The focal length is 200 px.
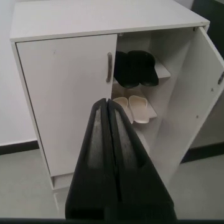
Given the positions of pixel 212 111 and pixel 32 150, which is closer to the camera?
pixel 212 111

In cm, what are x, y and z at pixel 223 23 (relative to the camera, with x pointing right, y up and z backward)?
(41.3, 33.1, -80.6)

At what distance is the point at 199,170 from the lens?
1.307 m

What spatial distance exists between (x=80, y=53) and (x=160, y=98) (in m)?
0.526

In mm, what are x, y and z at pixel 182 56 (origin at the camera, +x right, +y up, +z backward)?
(254, 205, -780)

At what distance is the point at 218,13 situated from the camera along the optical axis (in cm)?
82.3

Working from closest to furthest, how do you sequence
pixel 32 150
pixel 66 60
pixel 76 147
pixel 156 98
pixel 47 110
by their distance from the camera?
pixel 66 60 → pixel 47 110 → pixel 76 147 → pixel 156 98 → pixel 32 150

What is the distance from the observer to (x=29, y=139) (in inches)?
47.70

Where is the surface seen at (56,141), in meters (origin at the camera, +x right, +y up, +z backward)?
(-0.230, -0.121, -0.813)

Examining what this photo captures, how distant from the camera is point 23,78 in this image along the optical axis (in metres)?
0.558

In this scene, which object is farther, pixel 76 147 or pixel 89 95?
pixel 76 147

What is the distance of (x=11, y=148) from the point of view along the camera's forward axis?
3.939 feet

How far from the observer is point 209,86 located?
0.697 meters

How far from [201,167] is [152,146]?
15.42 inches

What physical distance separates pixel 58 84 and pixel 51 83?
24 mm

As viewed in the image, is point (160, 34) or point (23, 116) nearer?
point (160, 34)

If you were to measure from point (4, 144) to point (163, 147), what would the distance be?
92.6cm

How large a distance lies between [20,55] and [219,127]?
1.045 metres

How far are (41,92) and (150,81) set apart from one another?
1.346 ft

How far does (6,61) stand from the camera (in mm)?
836

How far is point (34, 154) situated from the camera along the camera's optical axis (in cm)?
124.7

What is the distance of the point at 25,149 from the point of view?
4.073 feet

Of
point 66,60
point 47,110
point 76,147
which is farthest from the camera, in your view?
point 76,147
